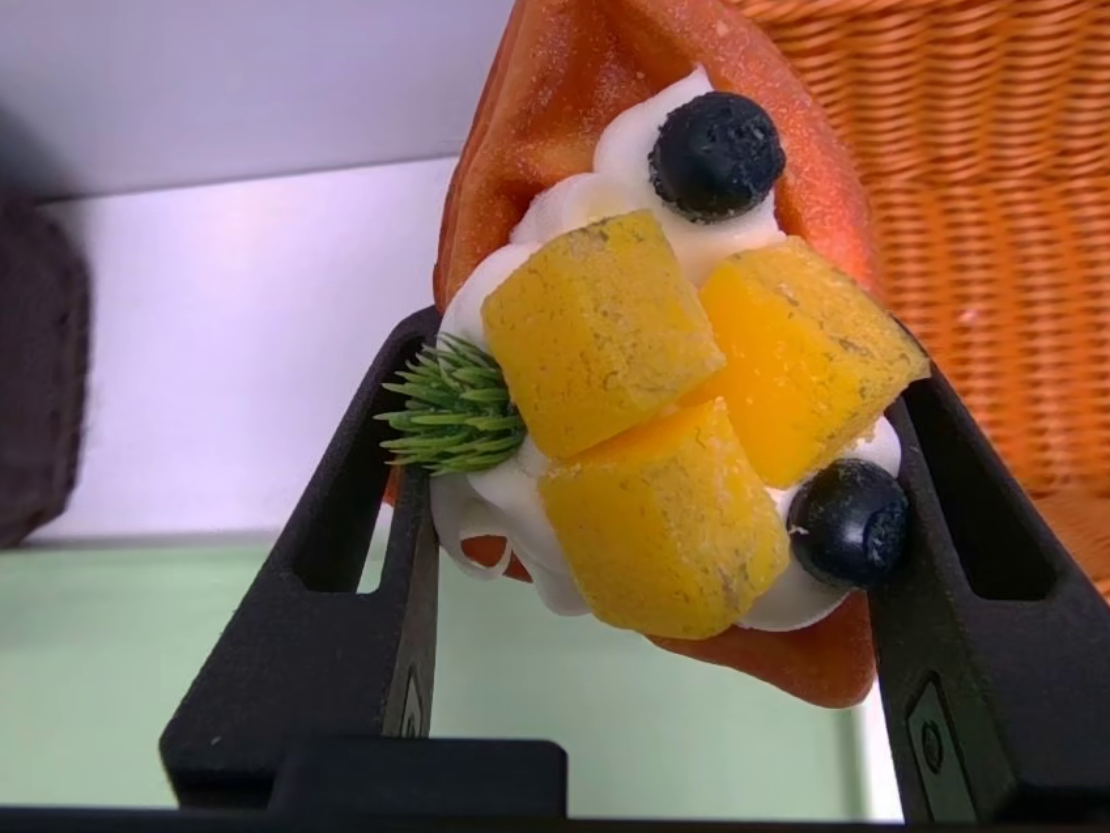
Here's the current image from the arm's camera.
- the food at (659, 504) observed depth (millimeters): 85
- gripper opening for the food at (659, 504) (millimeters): 23
